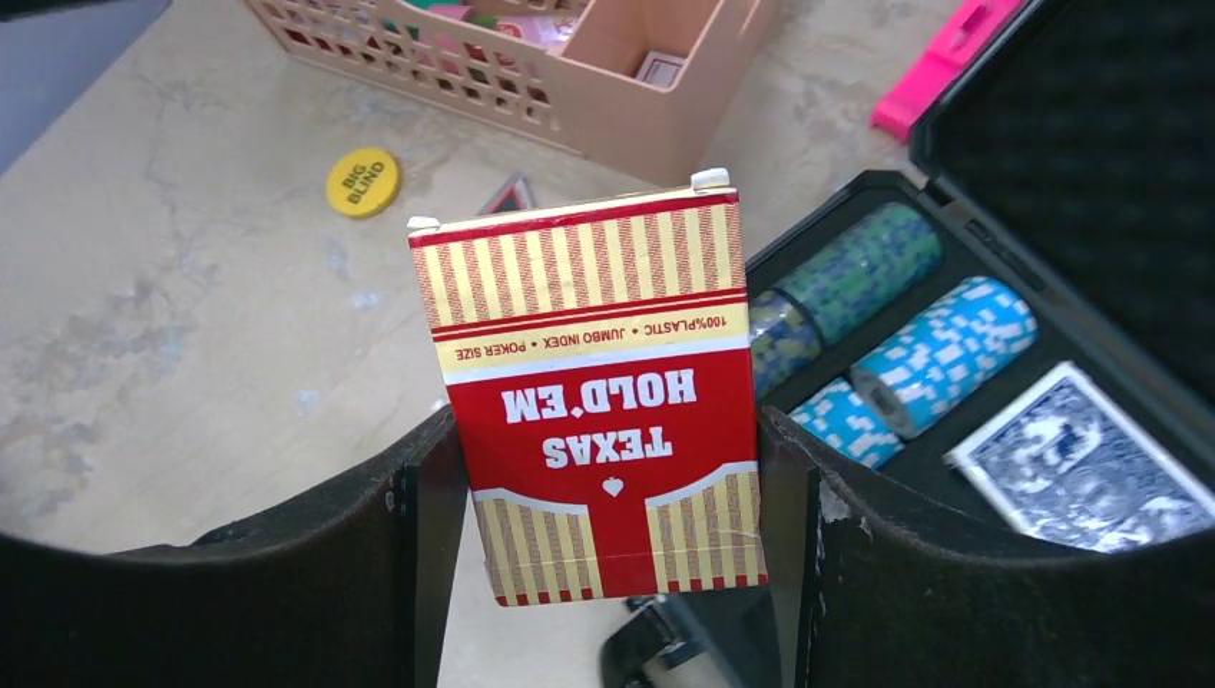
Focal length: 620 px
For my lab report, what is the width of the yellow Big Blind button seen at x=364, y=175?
About 4.9 centimetres across.
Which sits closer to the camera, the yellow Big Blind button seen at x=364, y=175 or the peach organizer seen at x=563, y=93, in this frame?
The peach organizer is closer to the camera.
